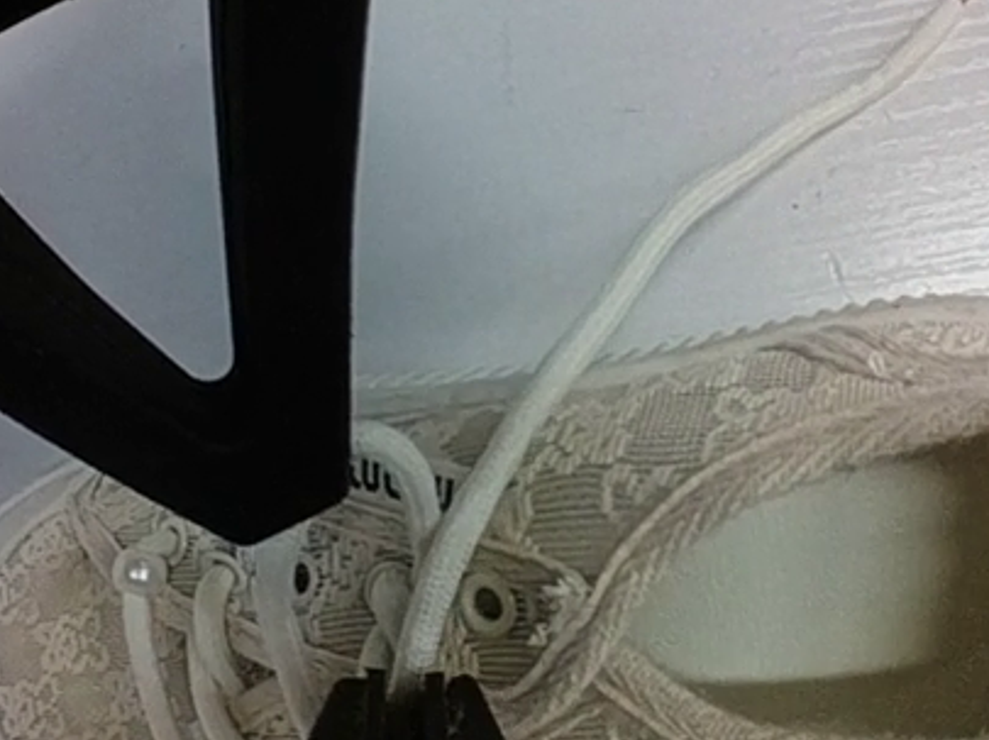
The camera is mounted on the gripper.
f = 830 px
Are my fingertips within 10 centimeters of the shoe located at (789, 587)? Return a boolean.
True
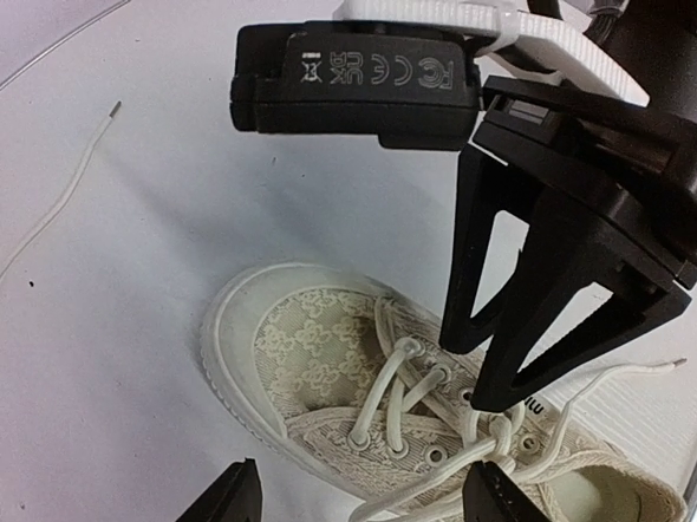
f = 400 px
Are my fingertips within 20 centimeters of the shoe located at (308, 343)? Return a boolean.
True
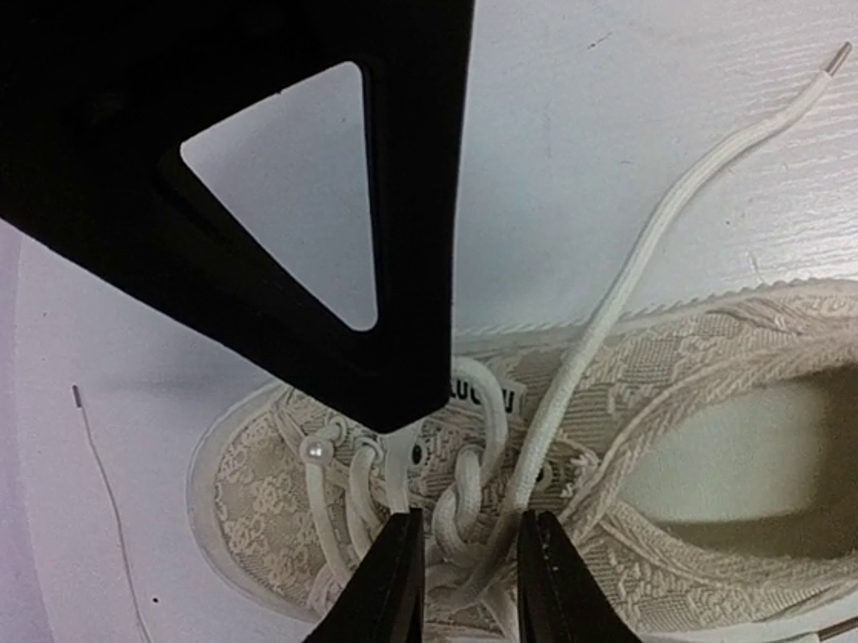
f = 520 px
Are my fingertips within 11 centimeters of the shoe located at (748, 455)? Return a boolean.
True
